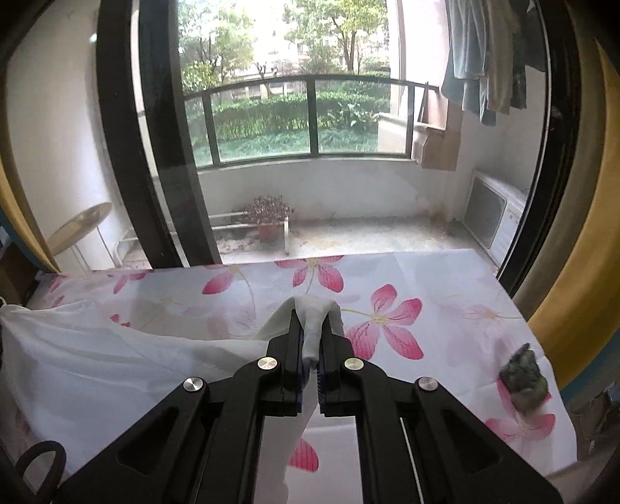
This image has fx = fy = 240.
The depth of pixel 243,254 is 156cm.
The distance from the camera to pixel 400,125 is 149cm.
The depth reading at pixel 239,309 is 27cm.
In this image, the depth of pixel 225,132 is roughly 148cm.
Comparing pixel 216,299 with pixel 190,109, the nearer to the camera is pixel 216,299.
